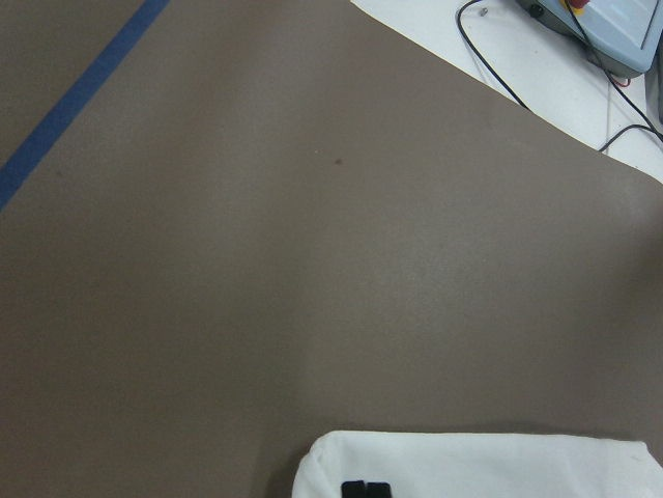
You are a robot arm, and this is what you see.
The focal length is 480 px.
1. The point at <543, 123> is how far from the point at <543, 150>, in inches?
Roughly 0.9 in.
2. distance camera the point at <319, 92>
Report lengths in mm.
Roughly 268 mm.
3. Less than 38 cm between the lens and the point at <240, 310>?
Yes.
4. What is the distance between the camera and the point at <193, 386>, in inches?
Roughly 7.4 in.
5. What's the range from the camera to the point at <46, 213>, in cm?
Roughly 19.2 cm.
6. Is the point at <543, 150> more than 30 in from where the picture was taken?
No.
